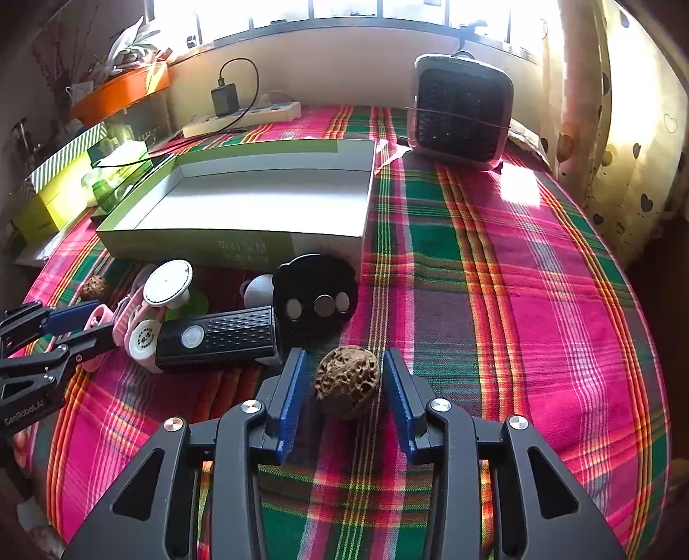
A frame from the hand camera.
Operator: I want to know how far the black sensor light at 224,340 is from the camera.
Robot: 0.113 m
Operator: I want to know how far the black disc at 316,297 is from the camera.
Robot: 0.132 m
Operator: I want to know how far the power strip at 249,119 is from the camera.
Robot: 0.401 m
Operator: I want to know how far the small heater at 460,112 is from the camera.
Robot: 0.213 m
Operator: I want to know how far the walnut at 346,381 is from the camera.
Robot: 0.101 m
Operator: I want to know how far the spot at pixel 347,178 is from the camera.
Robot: 0.238 m
